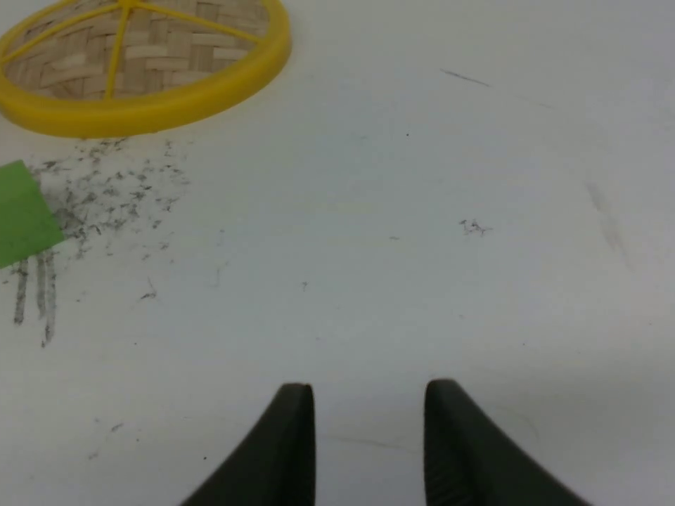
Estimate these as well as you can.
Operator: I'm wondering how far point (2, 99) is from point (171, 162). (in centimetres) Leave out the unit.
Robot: 13
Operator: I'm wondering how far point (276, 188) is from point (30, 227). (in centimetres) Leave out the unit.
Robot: 13
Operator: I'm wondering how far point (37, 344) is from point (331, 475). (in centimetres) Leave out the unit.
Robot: 15
